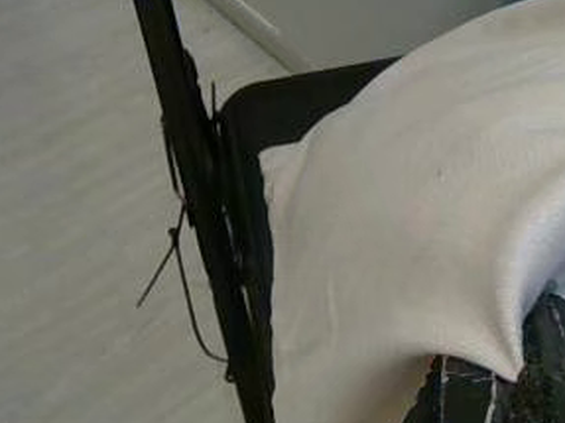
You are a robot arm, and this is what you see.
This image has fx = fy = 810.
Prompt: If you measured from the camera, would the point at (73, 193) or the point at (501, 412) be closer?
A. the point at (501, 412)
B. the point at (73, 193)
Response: A

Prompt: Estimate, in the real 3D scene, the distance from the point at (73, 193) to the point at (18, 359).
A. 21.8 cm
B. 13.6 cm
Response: A

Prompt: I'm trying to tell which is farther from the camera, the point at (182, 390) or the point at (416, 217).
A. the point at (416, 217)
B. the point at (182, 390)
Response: B

